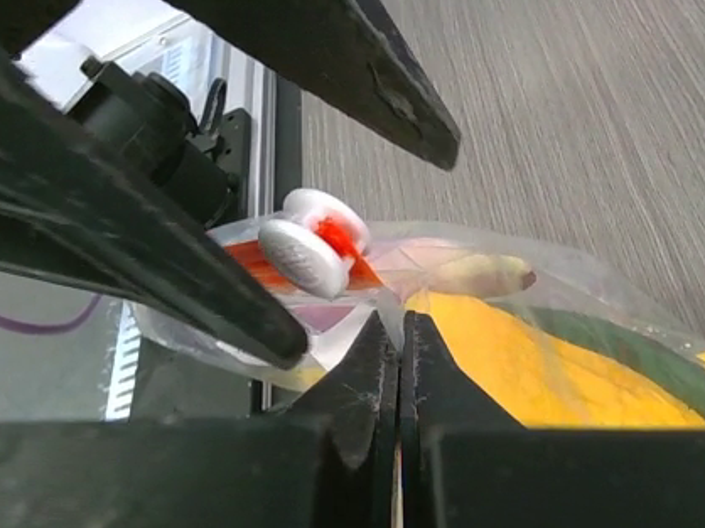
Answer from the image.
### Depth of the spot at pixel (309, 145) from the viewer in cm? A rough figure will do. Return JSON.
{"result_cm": 53}

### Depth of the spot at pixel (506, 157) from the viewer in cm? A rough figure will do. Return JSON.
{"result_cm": 42}

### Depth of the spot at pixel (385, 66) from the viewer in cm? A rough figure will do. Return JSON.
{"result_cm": 11}

